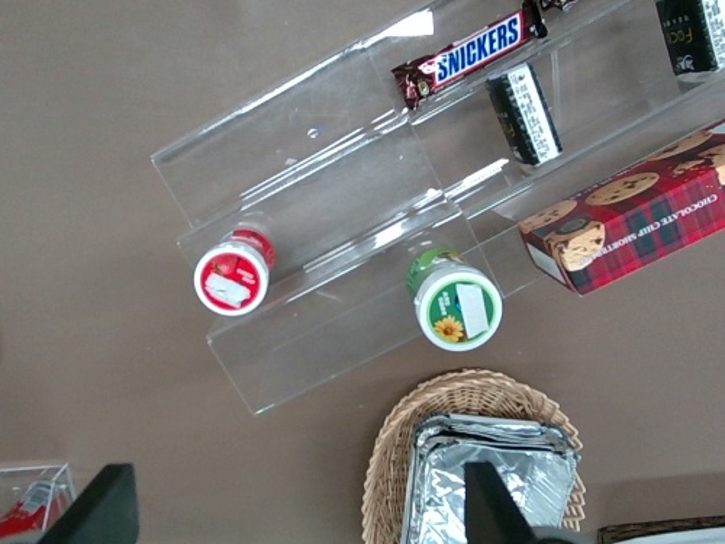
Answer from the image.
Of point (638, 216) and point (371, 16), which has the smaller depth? Point (638, 216).
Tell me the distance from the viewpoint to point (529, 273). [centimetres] 52.2 cm.
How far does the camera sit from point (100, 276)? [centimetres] 57.4 cm.
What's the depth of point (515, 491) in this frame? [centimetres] 58.0 cm.
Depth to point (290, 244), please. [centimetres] 57.0 cm.
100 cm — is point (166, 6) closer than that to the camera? Yes.
